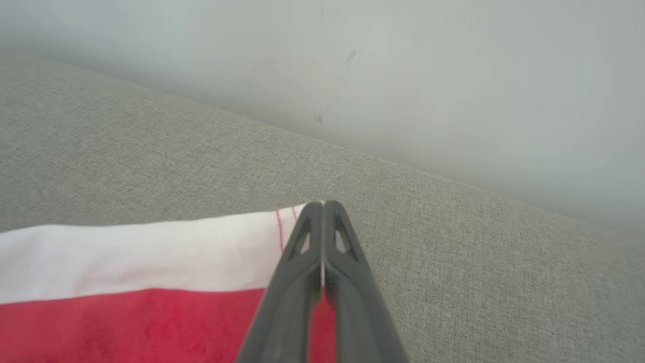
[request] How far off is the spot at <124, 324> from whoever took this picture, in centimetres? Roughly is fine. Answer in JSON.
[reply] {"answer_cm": 16}
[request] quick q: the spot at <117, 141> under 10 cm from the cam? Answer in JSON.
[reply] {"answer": false}
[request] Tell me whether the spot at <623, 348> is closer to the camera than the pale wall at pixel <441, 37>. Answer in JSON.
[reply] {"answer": true}
